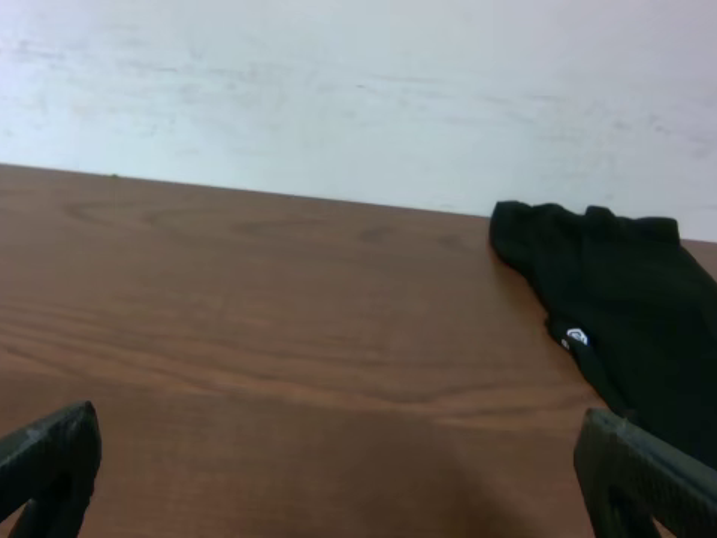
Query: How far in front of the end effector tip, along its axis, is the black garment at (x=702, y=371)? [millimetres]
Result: 221 millimetres
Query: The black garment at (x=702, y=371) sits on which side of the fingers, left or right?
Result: Right
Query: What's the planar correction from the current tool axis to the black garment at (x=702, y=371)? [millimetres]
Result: 269 millimetres right; 147 millimetres down
